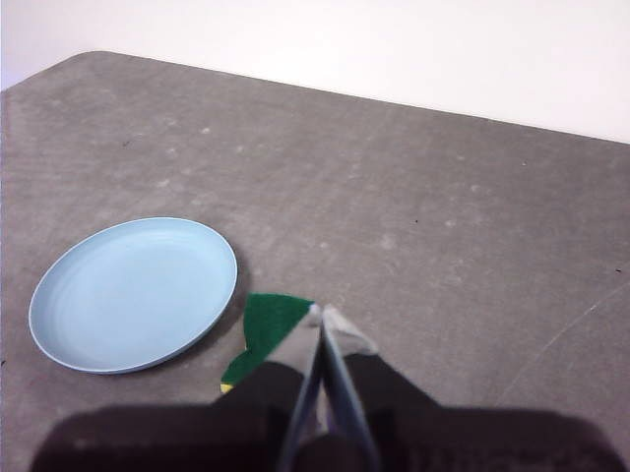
Question: Which object, pixel (x=91, y=78) or pixel (x=282, y=448), has more distance to the camera?
Answer: Comparing how far pixel (x=91, y=78) and pixel (x=282, y=448) are from the camera, the farther is pixel (x=91, y=78).

Question: Is pixel (x=203, y=104) farther from the camera than pixel (x=406, y=249), or is it the other way around?
Answer: Given pixel (x=203, y=104) and pixel (x=406, y=249), the farther one from the lens is pixel (x=203, y=104).

Question: Tell me the distance between the camera and pixel (x=559, y=168). Round it.
Answer: Along the camera's viewing axis, pixel (x=559, y=168) is 25 inches out.

Question: From the camera, how far is pixel (x=143, y=94)? Round it.
Answer: By my estimate, pixel (x=143, y=94) is 32 inches from the camera.

Question: I'd like the distance from the camera to pixel (x=503, y=315). Round it.
Answer: Looking through the camera, pixel (x=503, y=315) is about 18 inches away.

